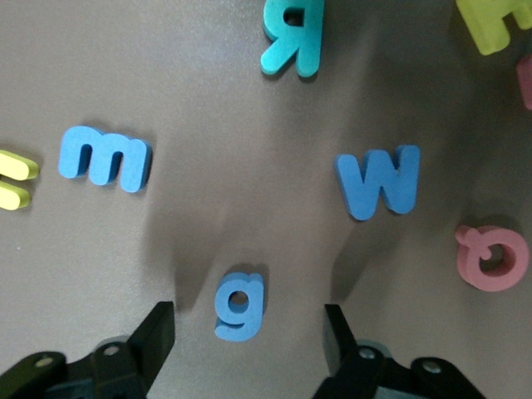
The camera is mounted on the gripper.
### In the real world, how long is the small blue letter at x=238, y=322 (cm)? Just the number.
3.4

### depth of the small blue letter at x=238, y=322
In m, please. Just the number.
0.157

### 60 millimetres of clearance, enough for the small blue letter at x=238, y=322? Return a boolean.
True

